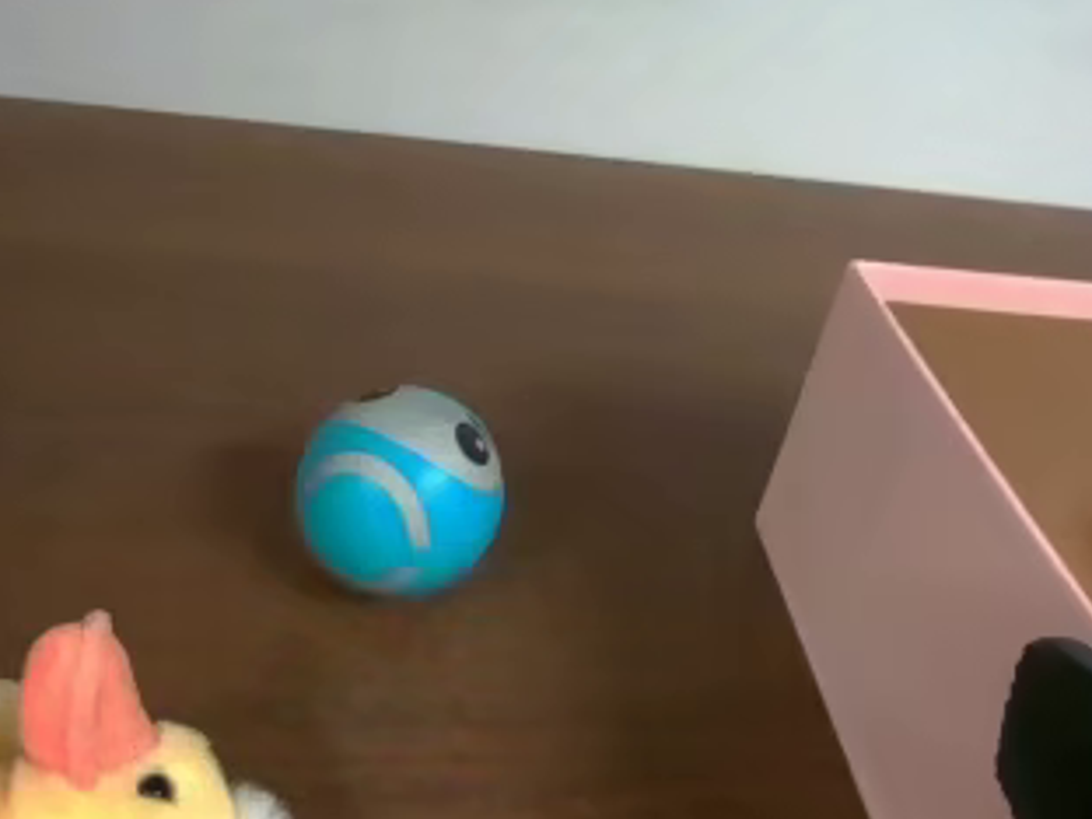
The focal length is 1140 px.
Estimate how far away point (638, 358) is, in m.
0.459
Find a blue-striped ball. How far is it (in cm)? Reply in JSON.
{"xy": [397, 488], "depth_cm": 29.8}
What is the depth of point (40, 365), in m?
0.399
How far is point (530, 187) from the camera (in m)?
0.587
